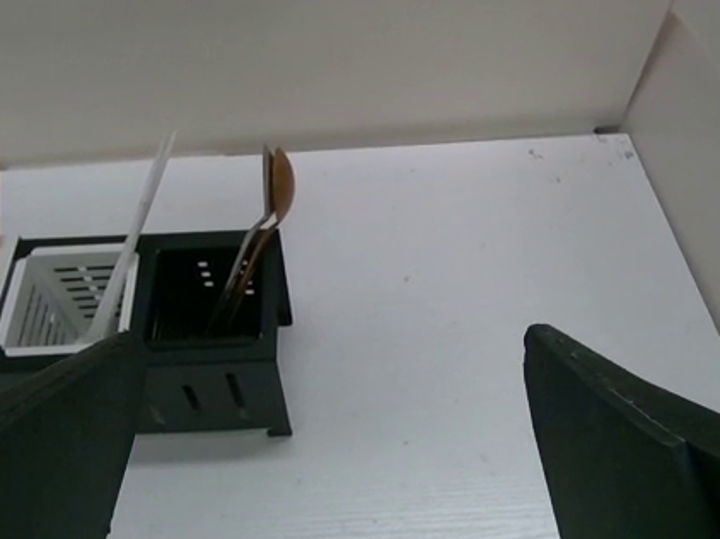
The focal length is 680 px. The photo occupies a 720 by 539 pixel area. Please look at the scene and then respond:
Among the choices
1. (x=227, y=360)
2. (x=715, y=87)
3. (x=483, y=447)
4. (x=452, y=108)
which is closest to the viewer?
(x=227, y=360)

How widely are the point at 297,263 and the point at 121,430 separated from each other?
491 mm

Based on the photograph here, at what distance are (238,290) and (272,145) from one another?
0.279 meters

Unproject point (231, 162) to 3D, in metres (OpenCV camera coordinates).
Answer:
(-0.134, -0.111, 0.697)

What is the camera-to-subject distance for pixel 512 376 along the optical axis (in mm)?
559

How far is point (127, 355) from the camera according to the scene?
138 millimetres

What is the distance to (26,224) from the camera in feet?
2.134

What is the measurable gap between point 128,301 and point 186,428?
11.8 cm

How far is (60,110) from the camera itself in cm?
64.6

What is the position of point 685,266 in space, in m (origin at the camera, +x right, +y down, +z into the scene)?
(0.301, -0.002, 0.624)

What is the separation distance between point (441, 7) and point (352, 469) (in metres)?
0.403

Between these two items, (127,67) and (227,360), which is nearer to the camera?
(227,360)

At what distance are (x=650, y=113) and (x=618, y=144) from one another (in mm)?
47

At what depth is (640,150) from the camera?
0.709 metres

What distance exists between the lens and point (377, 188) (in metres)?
0.677

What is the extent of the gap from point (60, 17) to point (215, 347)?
1.117 feet

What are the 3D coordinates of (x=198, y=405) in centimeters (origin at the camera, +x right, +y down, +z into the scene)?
(-11.4, 9.6, 47.8)

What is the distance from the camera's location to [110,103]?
25.38 inches

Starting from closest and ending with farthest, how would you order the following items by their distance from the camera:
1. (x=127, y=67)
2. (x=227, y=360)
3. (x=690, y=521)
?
(x=690, y=521) < (x=227, y=360) < (x=127, y=67)

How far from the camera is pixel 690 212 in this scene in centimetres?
62.7

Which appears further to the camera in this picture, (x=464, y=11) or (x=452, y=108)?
(x=452, y=108)

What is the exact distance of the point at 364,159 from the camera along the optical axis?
70.1 centimetres

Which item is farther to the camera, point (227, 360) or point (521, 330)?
point (521, 330)
